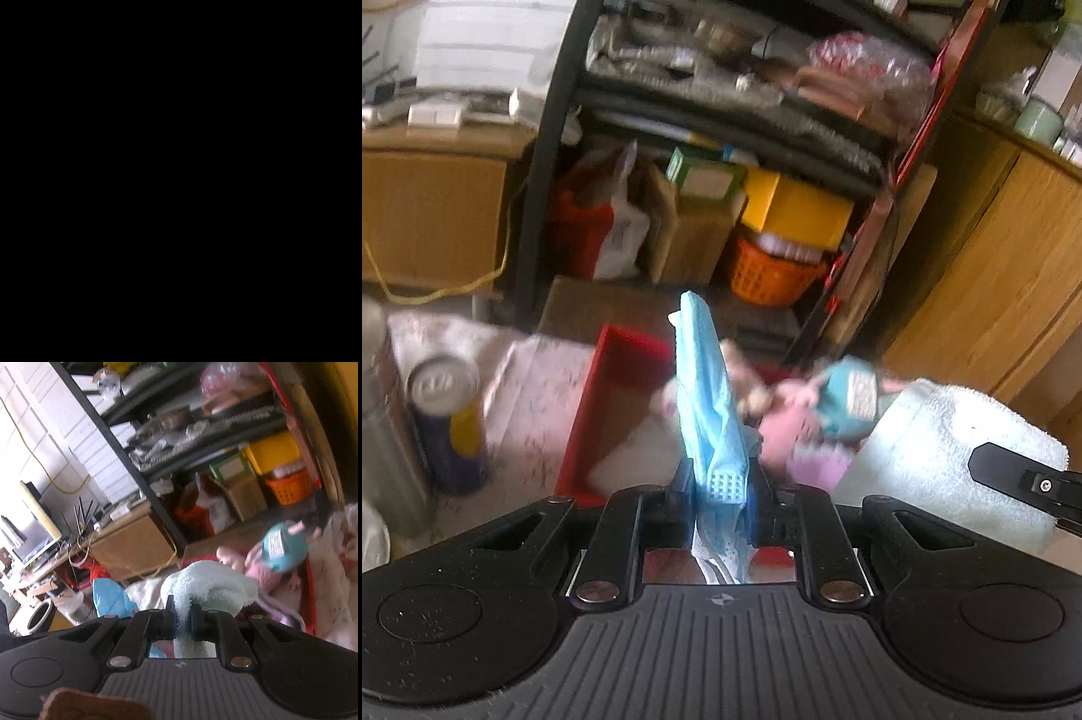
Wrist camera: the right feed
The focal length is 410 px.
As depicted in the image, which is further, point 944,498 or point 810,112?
point 810,112

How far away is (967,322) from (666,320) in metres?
0.60

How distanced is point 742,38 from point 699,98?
0.15 m

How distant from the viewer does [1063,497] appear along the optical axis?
0.11m

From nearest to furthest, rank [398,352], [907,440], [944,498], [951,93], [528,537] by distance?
[528,537] < [944,498] < [907,440] < [398,352] < [951,93]

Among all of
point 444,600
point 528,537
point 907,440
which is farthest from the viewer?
point 907,440

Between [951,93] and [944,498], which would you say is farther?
[951,93]

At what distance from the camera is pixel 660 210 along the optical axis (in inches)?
29.31

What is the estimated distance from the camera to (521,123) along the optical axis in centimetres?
54.6

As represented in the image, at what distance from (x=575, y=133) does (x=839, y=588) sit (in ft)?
2.50

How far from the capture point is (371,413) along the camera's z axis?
5.94 inches

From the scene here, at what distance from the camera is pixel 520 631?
4.6cm

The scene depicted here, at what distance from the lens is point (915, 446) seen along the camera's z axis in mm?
165

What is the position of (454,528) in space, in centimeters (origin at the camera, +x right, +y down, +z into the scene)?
(-21.3, 13.2, 25.9)

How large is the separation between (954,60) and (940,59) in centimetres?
2.3

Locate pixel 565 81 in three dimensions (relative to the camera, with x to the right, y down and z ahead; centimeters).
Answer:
(-21.2, -38.1, 44.0)

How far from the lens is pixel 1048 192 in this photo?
54.8 centimetres

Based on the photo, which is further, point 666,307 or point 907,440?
point 666,307

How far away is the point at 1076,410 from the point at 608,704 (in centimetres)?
203.4

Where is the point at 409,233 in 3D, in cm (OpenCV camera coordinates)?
(-53.0, -21.9, 53.0)

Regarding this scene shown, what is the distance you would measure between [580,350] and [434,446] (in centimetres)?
23.7

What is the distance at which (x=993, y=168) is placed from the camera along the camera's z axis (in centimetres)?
67.3

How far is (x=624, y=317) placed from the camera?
0.54 metres
